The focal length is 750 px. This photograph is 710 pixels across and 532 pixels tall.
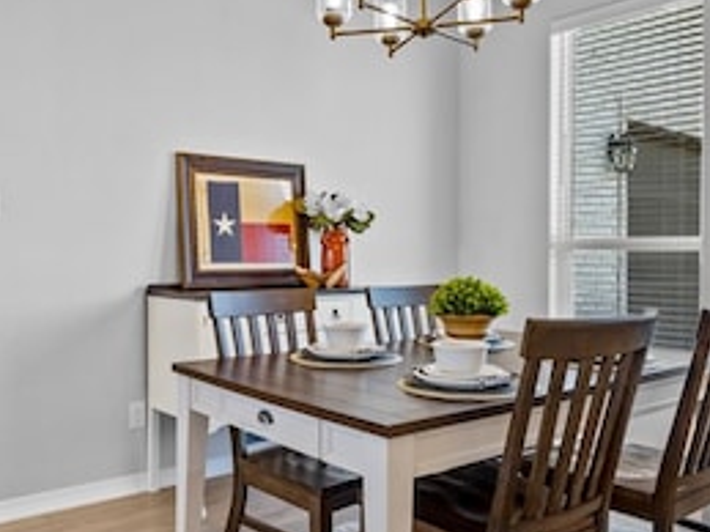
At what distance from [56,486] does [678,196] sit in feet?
10.5

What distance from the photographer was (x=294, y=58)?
3.88 m

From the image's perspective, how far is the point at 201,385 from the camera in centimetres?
212

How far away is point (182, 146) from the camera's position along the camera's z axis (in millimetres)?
3462

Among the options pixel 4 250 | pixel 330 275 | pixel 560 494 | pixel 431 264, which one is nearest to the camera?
pixel 560 494

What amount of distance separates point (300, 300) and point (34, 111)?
1.40 meters

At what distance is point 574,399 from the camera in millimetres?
1647

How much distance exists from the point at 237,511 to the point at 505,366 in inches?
36.9

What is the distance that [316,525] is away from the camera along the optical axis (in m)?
1.98

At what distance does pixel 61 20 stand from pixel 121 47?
0.27 metres

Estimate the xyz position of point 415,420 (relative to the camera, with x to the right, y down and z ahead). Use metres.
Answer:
(0.12, 0.31, 1.53)

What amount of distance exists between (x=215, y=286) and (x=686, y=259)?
2.32m

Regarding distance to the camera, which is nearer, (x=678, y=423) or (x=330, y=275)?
(x=678, y=423)

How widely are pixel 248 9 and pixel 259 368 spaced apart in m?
2.20

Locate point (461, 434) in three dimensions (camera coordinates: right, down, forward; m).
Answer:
(0.23, 0.37, 1.65)

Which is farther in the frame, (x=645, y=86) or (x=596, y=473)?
(x=645, y=86)

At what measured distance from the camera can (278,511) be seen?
3.13m

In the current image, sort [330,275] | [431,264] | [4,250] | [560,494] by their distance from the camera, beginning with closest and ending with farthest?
[560,494] < [4,250] < [330,275] < [431,264]

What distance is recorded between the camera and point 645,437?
3859mm

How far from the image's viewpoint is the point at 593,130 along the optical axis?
420 centimetres

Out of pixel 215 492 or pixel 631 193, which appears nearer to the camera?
pixel 215 492

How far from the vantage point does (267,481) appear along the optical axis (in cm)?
216

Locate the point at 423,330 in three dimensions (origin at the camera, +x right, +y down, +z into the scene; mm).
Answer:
(275, 263, 3093)
